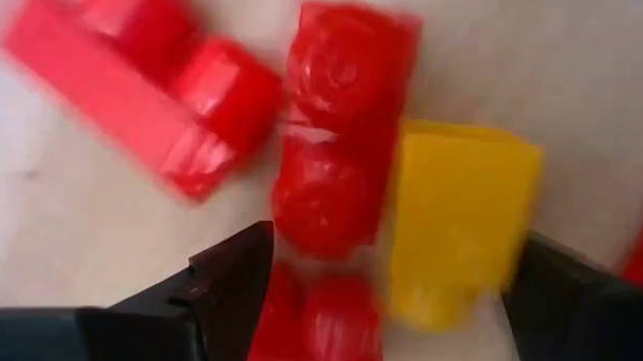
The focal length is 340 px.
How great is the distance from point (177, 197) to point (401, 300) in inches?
3.51

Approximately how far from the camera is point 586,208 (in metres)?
0.11

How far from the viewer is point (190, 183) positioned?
97 mm

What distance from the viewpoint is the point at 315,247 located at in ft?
0.31

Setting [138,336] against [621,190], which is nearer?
[138,336]

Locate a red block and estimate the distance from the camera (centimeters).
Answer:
[342,151], 8.9 centimeters

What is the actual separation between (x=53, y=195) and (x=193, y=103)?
0.300 feet

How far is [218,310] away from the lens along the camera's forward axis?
0.07m

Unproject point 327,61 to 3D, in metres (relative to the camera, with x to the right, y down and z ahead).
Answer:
(0.001, -0.027, 0.077)

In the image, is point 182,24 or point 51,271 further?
point 51,271

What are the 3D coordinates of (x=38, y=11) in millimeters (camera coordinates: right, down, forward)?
(-72, -43, 89)

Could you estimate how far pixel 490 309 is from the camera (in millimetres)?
127

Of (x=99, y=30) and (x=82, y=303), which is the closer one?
(x=99, y=30)

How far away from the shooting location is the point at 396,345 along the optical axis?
5.38 inches

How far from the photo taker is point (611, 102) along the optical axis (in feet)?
0.34

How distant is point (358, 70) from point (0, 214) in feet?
0.53

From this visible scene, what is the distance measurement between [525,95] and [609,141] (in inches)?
1.24

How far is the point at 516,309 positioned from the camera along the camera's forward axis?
0.09 metres
